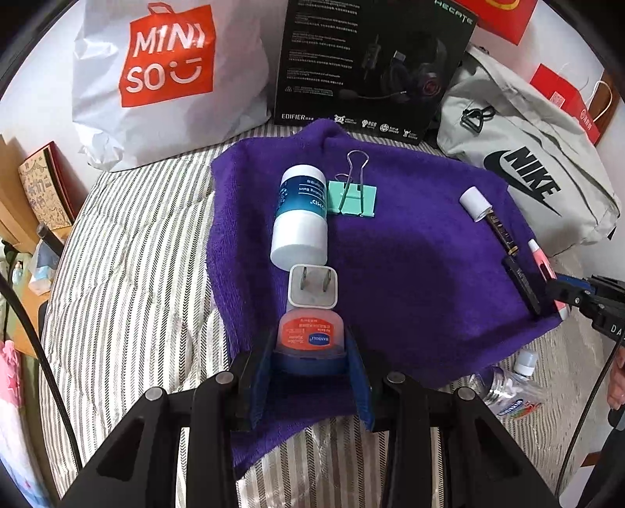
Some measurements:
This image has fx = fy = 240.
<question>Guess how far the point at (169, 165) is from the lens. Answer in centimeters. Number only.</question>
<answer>21.0</answer>
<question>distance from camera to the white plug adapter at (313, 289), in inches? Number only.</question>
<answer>5.2</answer>
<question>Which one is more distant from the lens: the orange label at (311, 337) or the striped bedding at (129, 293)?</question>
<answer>striped bedding</answer>
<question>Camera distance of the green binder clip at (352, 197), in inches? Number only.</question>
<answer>7.5</answer>
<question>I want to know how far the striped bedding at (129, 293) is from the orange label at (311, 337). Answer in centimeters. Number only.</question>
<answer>14.4</answer>
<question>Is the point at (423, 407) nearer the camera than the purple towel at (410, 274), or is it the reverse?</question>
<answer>point at (423, 407)</answer>
